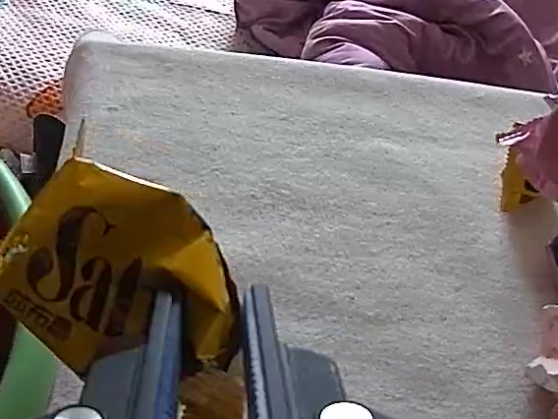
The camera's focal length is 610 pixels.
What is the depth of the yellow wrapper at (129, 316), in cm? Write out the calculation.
True span ≈ 4.0 cm
Opposite edges: (78, 373), (209, 229)
Apparent span = √((209 − 78)² + (373 − 229)²) = 195 px
Depth = focal length × true span / apparent span = 610 × 4.0 / 195 = 12.5 cm
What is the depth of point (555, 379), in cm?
22.7
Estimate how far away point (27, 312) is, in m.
0.11
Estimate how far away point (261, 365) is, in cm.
9.1
